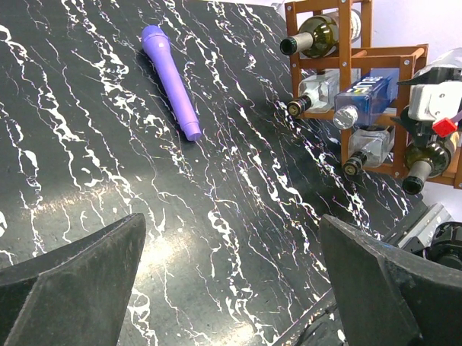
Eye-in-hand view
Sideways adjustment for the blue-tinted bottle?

20.6 cm right

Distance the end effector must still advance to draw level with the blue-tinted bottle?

~33.0 cm

